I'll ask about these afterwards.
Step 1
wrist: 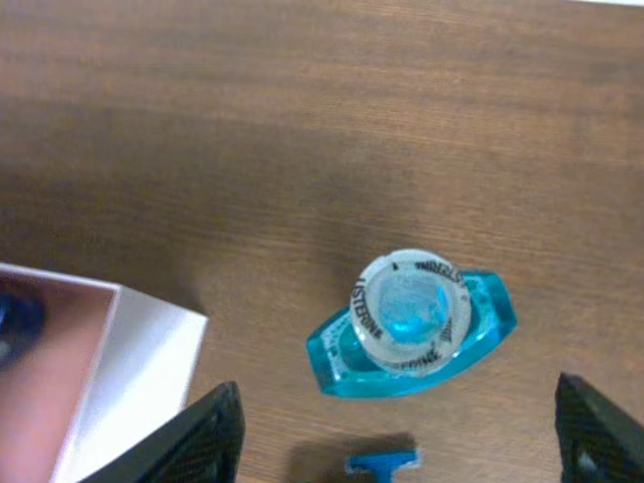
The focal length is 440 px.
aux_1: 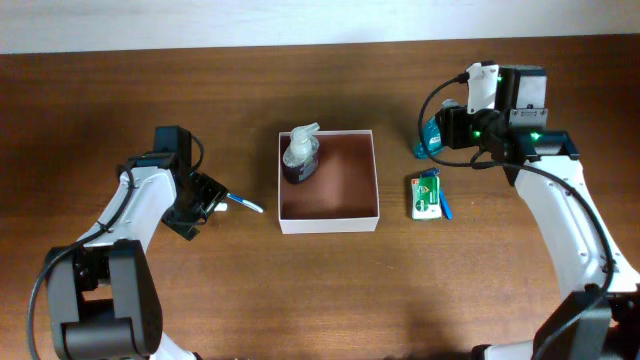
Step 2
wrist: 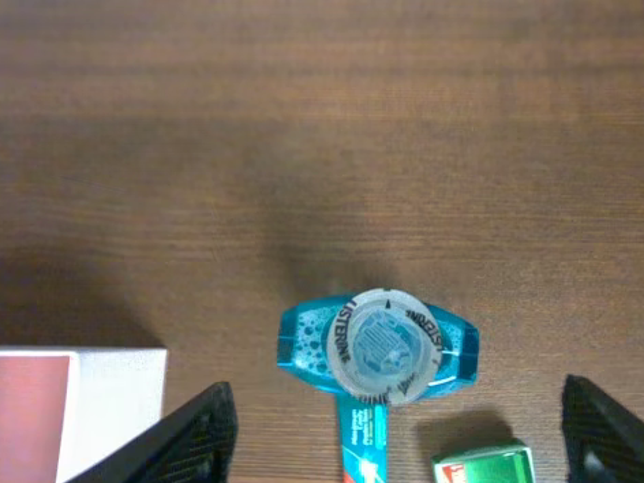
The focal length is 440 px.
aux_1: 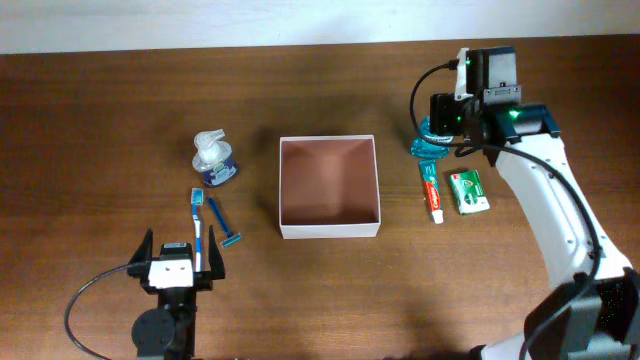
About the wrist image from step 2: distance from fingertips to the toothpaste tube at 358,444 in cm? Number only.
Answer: 19.0
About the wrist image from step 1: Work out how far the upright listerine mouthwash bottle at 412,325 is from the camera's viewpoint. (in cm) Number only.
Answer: 11.3
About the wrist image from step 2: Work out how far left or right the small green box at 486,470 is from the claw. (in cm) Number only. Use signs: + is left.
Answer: -5.9
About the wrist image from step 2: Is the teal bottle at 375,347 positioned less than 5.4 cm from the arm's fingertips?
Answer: Yes.
